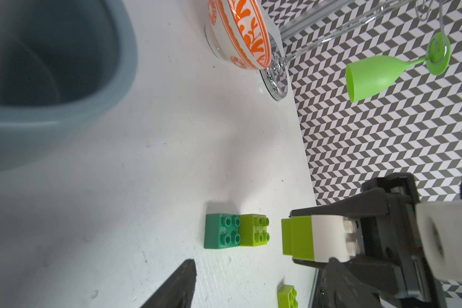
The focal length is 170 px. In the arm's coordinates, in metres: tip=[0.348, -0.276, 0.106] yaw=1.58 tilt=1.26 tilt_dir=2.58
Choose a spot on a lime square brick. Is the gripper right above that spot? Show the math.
Lime square brick: at (286, 295)
Going straight down, the gripper lands at: (158, 260)
Error right in the picture ≈ 0.226 m
Error up in the picture ≈ -0.049 m
Picture right, in the arm's axes = (cos(yaw), sin(yaw)) = (cos(1.58), sin(1.58)) = (-0.009, 1.000)
Picture up, in the arm's axes = (-sin(yaw), cos(yaw)) = (-1.000, -0.009)
Move = error right × picture right + error up × picture up = 0.226 × (-0.009, 1.000) + (-0.049) × (-1.000, -0.009) = (0.047, 0.226) m
New position = tip + move = (0.348, -0.276) + (0.047, 0.226) = (0.395, -0.050) m
Length of the move = √(0.047² + 0.226²) = 0.231 m
Lined up (within 0.02 m)? 0.231 ≥ 0.02, so no
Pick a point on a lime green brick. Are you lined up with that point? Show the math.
Lime green brick: at (255, 237)
Going straight down, the gripper lands at: (158, 260)
Error right in the picture ≈ 0.086 m
Error up in the picture ≈ 0.021 m
Picture right, in the arm's axes = (cos(yaw), sin(yaw)) = (cos(1.58), sin(1.58)) = (-0.009, 1.000)
Picture up, in the arm's axes = (-sin(yaw), cos(yaw)) = (-1.000, -0.009)
Move = error right × picture right + error up × picture up = 0.086 × (-0.009, 1.000) + 0.021 × (-1.000, -0.009) = (-0.022, 0.086) m
New position = tip + move = (0.348, -0.276) + (-0.022, 0.086) = (0.326, -0.190) m
Length of the move = √((-0.022)² + 0.086²) = 0.089 m
Lined up (within 0.02 m)? 0.089 ≥ 0.02, so no
